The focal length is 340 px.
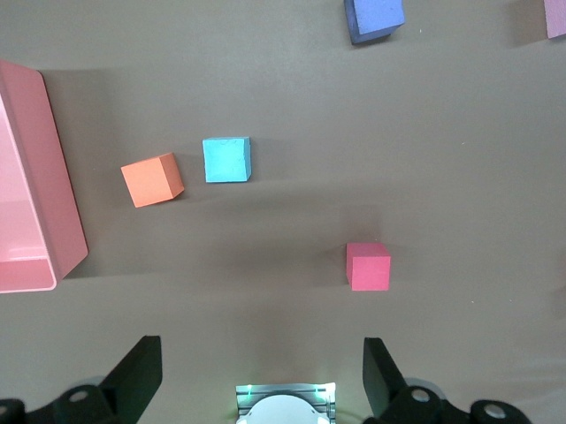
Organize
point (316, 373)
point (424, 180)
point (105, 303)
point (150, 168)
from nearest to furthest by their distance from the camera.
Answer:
1. point (150, 168)
2. point (424, 180)
3. point (105, 303)
4. point (316, 373)

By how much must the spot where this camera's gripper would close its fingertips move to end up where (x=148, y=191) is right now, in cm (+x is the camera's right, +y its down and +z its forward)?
(-18.9, -9.8, 33.0)

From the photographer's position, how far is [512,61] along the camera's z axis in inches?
19.60

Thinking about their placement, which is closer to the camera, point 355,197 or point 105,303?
point 355,197

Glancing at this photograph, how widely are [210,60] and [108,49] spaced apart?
0.494 feet

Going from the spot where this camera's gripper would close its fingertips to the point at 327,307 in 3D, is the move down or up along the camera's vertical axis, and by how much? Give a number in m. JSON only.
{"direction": "down", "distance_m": 0.104}

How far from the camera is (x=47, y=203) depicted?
19.13 inches

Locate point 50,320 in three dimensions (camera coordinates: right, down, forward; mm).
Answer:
(-437, 194, 631)

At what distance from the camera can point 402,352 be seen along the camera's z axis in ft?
2.121

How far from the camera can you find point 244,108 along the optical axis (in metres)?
0.520

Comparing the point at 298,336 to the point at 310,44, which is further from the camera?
the point at 298,336

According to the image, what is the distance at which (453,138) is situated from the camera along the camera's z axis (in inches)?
20.88

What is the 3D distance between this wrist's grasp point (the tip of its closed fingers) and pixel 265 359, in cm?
53.4

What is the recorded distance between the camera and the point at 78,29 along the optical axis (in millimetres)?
489

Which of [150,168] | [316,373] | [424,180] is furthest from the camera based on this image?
[316,373]

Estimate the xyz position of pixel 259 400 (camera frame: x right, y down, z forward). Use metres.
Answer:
(-0.051, 0.362, 0.666)

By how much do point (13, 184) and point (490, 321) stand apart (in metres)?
0.857

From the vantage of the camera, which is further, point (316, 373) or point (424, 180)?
point (316, 373)

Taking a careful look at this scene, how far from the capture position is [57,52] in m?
0.498

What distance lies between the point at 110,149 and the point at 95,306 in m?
0.292

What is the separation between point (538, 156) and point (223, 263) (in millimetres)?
541

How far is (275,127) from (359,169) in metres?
0.148

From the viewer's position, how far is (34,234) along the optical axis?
577mm

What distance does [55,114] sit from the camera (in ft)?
1.718

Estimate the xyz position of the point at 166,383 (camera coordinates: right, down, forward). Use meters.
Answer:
(-0.235, 0.332, 0.671)

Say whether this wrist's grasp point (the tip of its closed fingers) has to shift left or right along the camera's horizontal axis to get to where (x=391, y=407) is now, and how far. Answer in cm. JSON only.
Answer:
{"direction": "right", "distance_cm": 4.2}

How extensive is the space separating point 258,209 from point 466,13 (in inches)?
16.43
